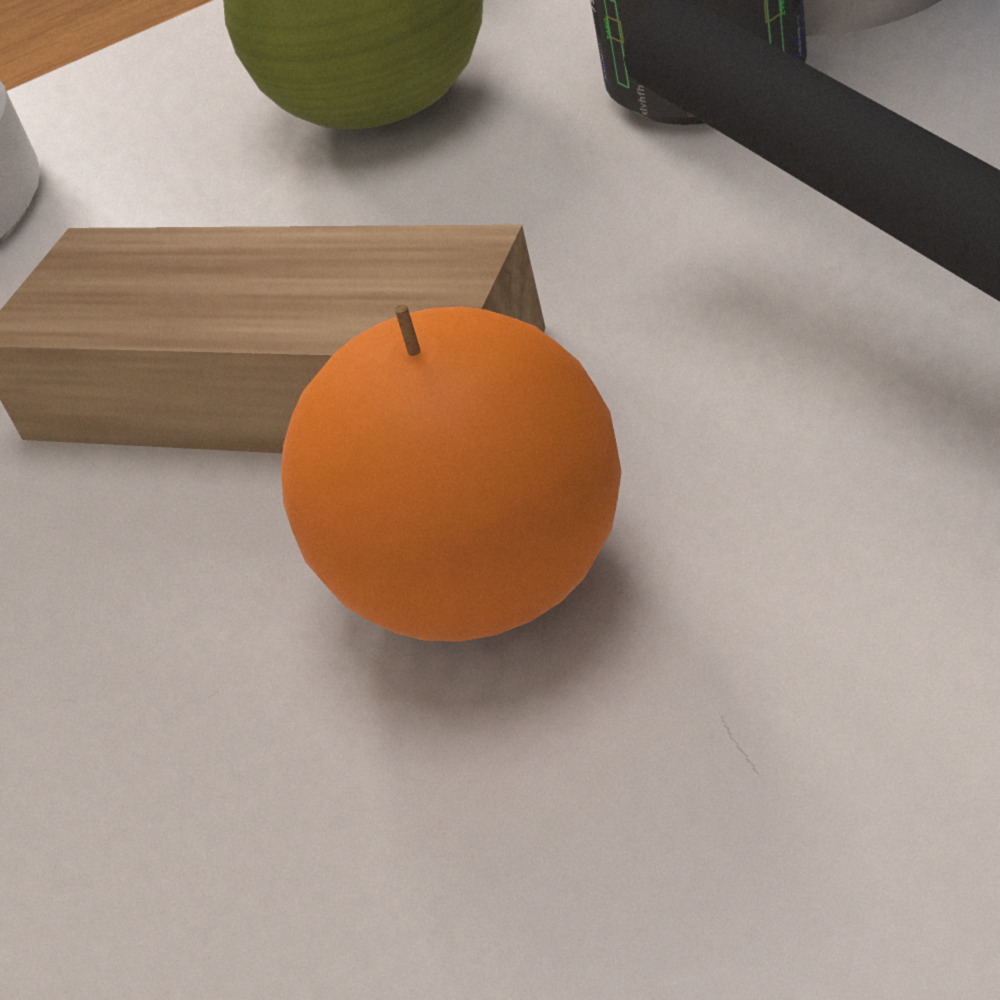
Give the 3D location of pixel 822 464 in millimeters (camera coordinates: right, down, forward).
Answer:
(71, -8, 330)

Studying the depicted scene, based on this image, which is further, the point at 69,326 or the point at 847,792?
the point at 69,326

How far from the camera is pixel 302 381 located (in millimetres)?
351

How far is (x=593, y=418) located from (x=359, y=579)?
0.054 m

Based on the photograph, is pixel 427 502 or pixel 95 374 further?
pixel 95 374

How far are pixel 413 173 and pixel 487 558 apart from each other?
8.55 inches

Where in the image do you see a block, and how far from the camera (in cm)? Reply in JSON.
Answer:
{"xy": [225, 322], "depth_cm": 36.1}

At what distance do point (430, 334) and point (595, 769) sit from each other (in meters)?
0.089

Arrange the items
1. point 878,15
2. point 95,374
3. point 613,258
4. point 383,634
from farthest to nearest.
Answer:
point 878,15, point 613,258, point 95,374, point 383,634

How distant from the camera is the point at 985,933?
9.55 inches

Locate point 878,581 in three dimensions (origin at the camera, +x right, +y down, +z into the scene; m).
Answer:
(0.077, 0.016, 0.302)

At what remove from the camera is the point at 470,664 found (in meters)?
0.308

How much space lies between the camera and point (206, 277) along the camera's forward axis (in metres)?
0.378

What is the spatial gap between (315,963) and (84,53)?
7.561 ft

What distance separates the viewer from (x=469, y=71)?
50.2 cm

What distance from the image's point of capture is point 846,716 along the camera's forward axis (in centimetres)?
27.9

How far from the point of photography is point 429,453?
270 mm

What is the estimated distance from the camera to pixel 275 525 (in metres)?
0.352
